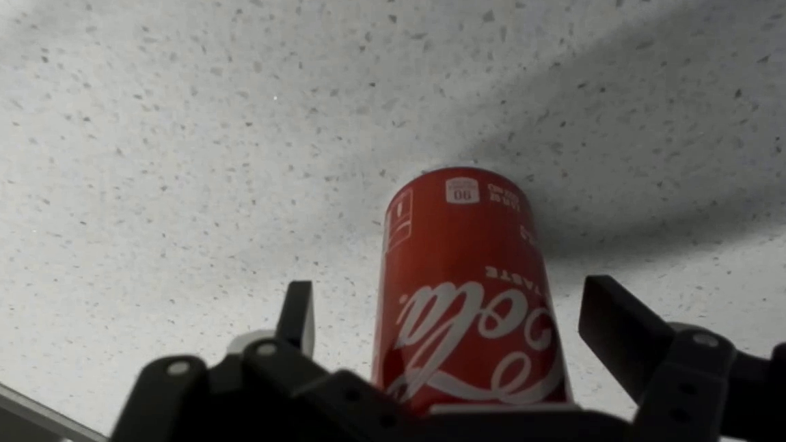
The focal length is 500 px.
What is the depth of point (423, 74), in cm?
15.9
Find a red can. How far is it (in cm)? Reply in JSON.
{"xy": [468, 343], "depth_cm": 12.8}
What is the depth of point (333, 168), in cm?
19.0
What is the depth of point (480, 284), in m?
0.140
